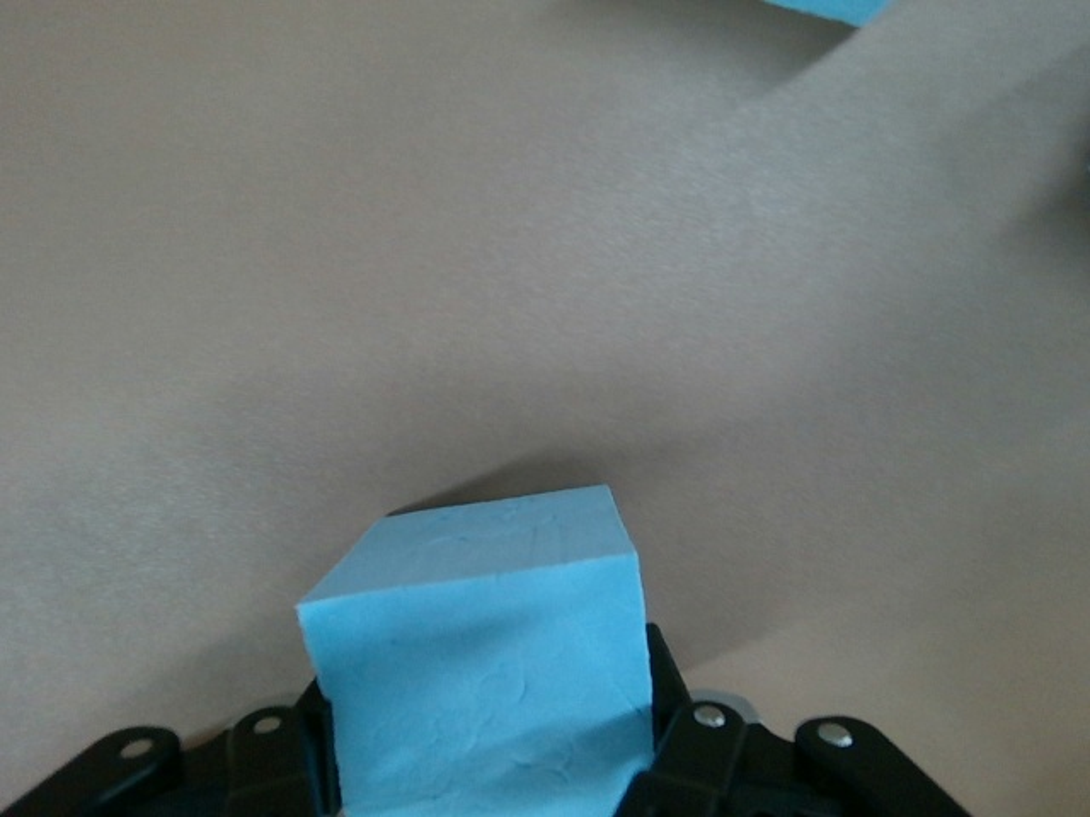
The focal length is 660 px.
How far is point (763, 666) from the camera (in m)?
0.180
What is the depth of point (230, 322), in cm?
17.1
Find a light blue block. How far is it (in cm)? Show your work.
Pixel: (474, 639)
Opposite edges: (323, 691), (643, 645)
Apparent size = sqrt((643 - 323)^2 + (691 - 645)^2) = 323 px
Actual size: about 5.9 cm
Distance from the camera = focal length * actual size / apparent size = 660 * 5.9 / 323 = 12.1 cm
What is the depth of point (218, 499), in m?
0.175
